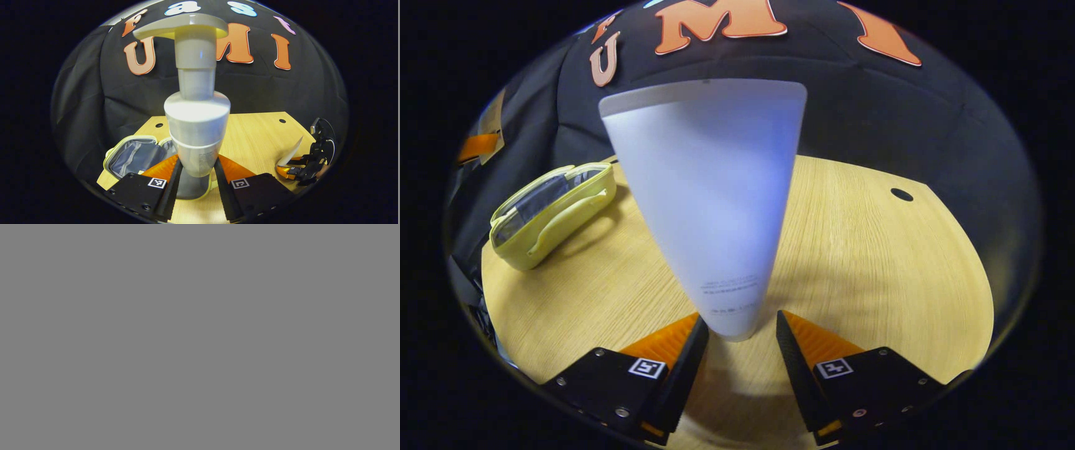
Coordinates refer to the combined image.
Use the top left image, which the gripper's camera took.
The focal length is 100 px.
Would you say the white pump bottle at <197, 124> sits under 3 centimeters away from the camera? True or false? False.
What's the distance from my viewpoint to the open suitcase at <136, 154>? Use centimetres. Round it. 36
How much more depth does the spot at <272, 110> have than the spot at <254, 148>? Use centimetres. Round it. 24
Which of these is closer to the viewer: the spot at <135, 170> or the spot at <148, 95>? spot at <135, 170>
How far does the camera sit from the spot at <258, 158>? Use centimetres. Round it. 33
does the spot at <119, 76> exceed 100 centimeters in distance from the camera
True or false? False.
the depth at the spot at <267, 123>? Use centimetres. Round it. 53
